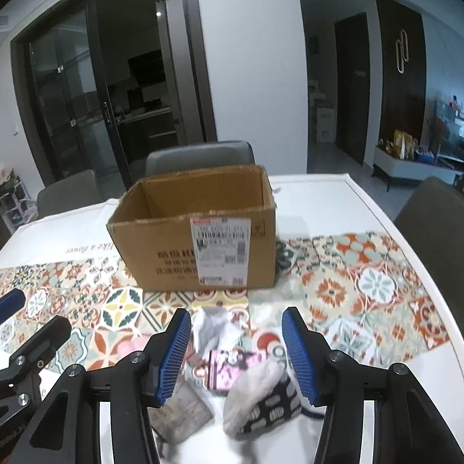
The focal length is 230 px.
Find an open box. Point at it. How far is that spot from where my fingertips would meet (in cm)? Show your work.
Where the fingertips would meet: at (237, 315), depth ≈ 12.9 cm
Open box: at (196, 235), depth ≈ 28.5 cm
Ahead = object depth − fingertip depth = 28.5 − 12.9 = 15.6 cm
Right of the fingertips ≈ -5.1 cm
Down from the fingertips ≈ -5.9 cm
Total distance = √(ahead² + right² + down²) = √(15.6² + (-5.1)² + (-5.9)²) = 17.4 cm
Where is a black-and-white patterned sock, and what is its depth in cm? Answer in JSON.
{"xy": [269, 404], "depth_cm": 19.0}
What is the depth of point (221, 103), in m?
1.16
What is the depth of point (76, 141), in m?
1.31
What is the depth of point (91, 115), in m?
1.20
